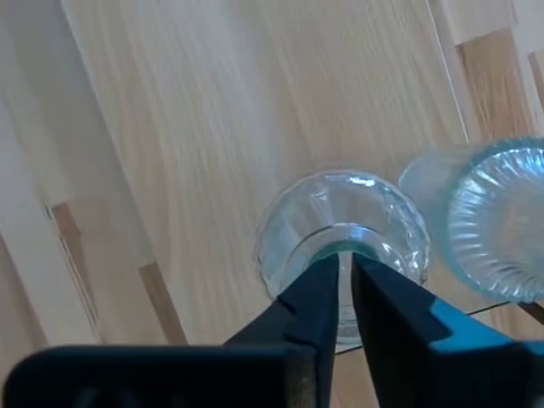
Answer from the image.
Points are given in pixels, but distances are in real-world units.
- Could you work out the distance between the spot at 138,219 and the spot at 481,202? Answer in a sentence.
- I'd say 229 mm.
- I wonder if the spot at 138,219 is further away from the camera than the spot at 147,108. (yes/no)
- yes
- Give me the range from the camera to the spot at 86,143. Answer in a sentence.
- I'd estimate 277 mm.
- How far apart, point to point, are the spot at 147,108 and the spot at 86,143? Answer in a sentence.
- The distance is about 82 mm.
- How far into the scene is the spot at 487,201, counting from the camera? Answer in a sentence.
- It's 120 mm away.
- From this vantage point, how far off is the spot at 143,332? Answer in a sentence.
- That's 287 mm.
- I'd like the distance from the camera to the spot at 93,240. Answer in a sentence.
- That's 285 mm.
